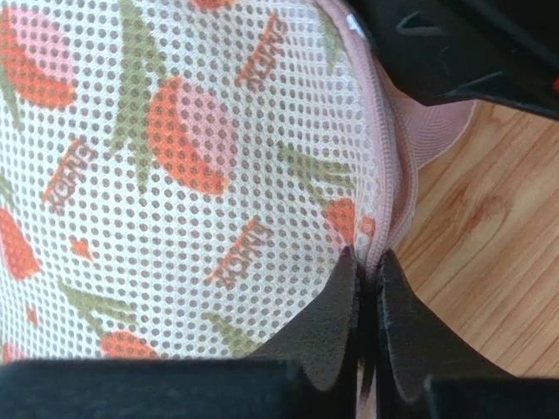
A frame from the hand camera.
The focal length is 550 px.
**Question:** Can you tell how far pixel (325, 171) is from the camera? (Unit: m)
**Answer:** 0.147 meters, roughly.

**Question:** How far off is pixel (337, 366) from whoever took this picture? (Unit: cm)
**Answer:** Somewhere near 7.5 centimeters.

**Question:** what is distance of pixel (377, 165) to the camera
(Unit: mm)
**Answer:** Pixel (377, 165) sits about 141 millimeters away.

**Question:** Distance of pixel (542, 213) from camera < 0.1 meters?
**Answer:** Nope

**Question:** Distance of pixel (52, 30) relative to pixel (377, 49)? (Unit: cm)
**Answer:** It's about 9.0 centimeters.

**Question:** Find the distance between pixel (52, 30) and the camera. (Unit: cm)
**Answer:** I'd say 15.8 centimeters.

